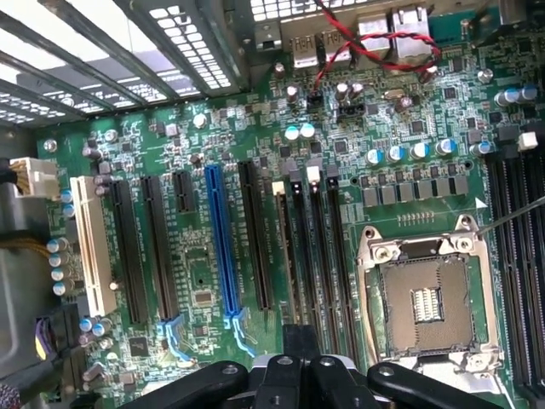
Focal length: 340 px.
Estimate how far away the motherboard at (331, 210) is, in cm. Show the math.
Actual span: about 28.8 cm
Opposite edges: (48, 210), (511, 210)
Span in pixels = 511 - 48 = 463 px
Depth = focal length * actual span / span in pixels = 340 * 28.8 / 463 = 21.1 cm
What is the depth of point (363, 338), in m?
0.20
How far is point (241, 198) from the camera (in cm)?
20.9
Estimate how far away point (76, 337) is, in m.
0.21
